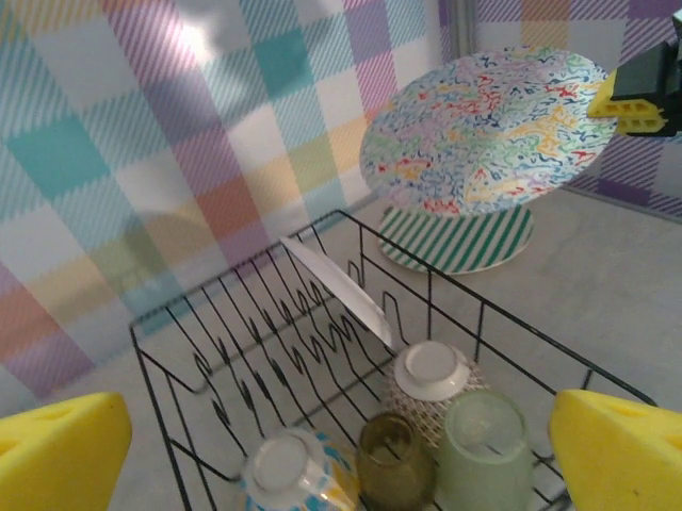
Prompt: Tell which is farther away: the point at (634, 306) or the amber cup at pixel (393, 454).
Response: point at (634, 306)

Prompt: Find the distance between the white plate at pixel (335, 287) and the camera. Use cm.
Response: 42.5

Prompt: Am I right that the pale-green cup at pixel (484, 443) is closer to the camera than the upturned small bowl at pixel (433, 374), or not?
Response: yes

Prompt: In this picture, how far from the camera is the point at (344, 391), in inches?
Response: 19.6

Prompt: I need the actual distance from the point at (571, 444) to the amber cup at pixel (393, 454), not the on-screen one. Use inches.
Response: 11.4

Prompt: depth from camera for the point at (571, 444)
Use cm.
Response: 8.5

